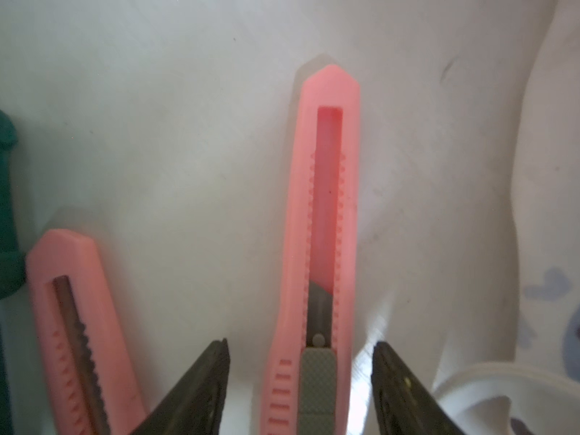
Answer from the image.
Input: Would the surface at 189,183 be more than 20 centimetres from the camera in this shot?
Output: no
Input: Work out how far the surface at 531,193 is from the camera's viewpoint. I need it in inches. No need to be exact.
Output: about 3 inches
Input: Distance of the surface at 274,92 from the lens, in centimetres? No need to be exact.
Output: about 10 centimetres
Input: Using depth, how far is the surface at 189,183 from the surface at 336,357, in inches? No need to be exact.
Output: about 3 inches
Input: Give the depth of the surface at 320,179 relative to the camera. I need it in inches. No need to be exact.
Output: about 4 inches
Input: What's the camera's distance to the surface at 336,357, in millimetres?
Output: about 90 millimetres
